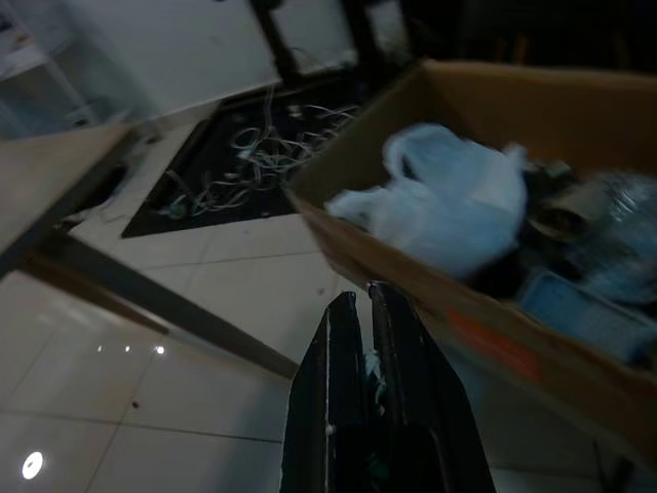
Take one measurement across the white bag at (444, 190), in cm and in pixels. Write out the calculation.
Real span ≈ 17.5 cm
Edge pixels: (385, 161), (518, 227)
Span in pixels = √((518 − 385)² + (227 − 161)²) = 148 px
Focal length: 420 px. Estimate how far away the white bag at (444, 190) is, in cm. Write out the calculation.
Distance = focal length × real span ÷ span in pixels = 420 × 17.5 ÷ 148 = 49.7 cm
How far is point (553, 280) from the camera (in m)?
0.425
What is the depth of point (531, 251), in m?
0.461
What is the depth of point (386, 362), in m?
0.076
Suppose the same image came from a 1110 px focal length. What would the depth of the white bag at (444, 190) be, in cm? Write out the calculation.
Distance = focal length × real span ÷ span in pixels = 1110 × 17.5 ÷ 148 = 131.2 cm
